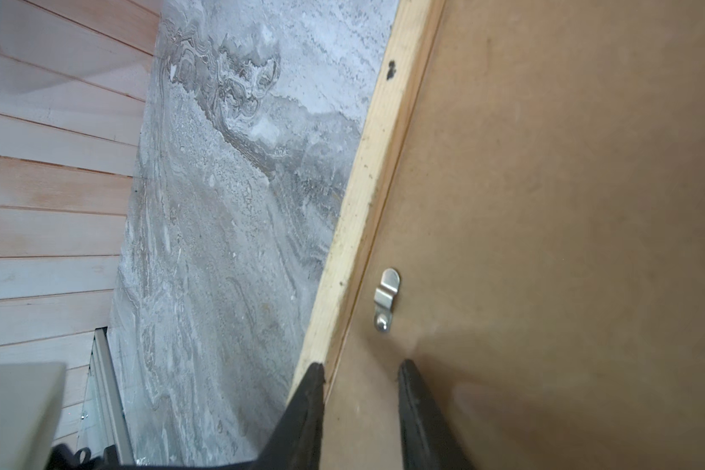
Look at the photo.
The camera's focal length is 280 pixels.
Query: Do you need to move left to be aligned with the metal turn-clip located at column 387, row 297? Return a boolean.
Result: false
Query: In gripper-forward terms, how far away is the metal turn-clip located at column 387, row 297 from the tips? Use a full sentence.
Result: Moving straight along its axis, the tool tip reaches the level of the metal turn-clip located at column 387, row 297 after 0.7 inches.
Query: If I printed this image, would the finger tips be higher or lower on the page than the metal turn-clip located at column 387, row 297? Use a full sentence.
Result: The finger tips are lower in the image.
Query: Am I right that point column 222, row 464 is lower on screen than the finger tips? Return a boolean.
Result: True.
